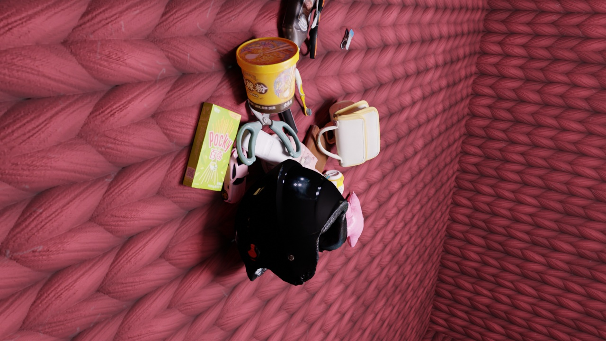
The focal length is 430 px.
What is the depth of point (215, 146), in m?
0.807
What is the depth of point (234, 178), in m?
0.873
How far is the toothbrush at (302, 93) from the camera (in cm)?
101.5
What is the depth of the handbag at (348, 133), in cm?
114.9
